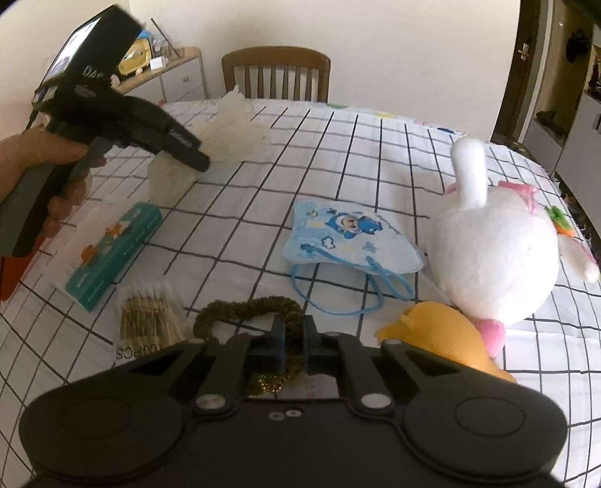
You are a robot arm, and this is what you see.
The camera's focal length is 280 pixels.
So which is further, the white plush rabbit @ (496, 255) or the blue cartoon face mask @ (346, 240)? blue cartoon face mask
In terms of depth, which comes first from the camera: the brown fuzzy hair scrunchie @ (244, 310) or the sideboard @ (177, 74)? brown fuzzy hair scrunchie
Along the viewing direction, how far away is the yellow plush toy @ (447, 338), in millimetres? 131
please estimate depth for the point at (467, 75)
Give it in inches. 30.1
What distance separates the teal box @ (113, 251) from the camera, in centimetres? 19.6
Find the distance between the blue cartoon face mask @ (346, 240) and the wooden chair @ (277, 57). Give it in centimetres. 94.2
